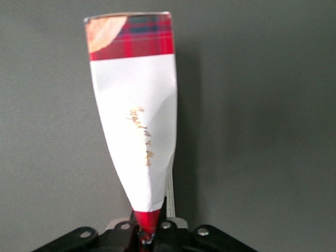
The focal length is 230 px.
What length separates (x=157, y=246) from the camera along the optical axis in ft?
0.30

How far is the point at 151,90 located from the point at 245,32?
134 millimetres

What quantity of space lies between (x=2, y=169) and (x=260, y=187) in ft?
0.79

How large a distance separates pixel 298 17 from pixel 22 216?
30.8cm

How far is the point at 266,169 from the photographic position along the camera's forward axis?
21.8 centimetres

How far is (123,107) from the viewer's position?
0.11 meters

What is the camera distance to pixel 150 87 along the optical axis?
10.9 cm

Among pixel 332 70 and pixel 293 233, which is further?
pixel 293 233

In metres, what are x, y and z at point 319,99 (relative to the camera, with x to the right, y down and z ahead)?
(0.140, -0.024, 0.212)

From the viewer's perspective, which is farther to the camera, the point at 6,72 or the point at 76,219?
the point at 76,219

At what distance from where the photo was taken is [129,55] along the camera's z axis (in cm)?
10.6

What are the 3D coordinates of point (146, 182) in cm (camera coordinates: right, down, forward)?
(-1.1, 2.9, 11.5)

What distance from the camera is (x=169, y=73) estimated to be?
4.41 inches

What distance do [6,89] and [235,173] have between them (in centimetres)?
21.9

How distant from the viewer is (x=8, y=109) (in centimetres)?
19.8

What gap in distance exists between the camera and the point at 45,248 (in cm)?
9.7

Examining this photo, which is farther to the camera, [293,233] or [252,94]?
[293,233]

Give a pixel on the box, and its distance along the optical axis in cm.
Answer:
(134, 117), 11.0 cm
